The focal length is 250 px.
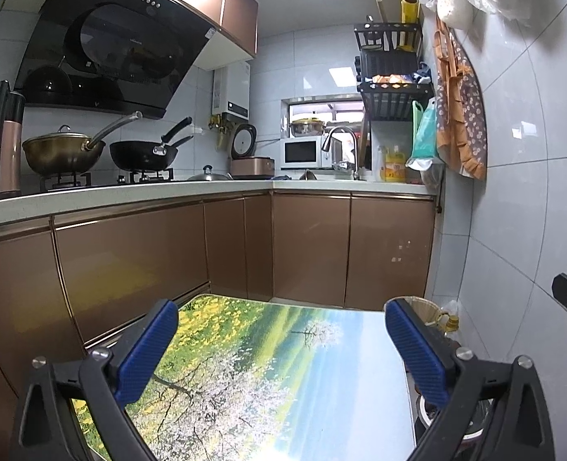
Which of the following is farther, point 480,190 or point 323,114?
point 323,114

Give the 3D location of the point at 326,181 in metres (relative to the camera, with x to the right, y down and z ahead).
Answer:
(0.226, -0.253, 1.300)

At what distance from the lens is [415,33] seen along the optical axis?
3.076 feet

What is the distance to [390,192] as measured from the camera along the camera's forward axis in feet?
3.901

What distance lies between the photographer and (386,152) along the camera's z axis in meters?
1.598

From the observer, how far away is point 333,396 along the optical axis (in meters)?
0.361

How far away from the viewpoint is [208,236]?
3.083ft

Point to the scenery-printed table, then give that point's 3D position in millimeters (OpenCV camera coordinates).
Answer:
[269, 382], at (-26, 276, 402)

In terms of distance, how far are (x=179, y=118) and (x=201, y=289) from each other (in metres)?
1.100

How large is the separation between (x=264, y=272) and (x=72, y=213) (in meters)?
1.097

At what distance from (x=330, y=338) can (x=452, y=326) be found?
53.8 cm

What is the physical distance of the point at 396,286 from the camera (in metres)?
1.262

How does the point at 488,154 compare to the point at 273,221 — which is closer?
the point at 488,154

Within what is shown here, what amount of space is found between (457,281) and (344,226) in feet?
2.155

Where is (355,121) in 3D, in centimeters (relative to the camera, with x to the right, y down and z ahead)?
(57.0, -86.5, 182.7)

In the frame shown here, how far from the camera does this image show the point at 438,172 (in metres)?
0.947

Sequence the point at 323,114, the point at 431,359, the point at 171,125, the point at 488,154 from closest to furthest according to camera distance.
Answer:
the point at 431,359, the point at 488,154, the point at 171,125, the point at 323,114

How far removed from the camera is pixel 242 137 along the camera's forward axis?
1829mm

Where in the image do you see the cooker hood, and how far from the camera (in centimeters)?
(121,55), 71.2 centimeters
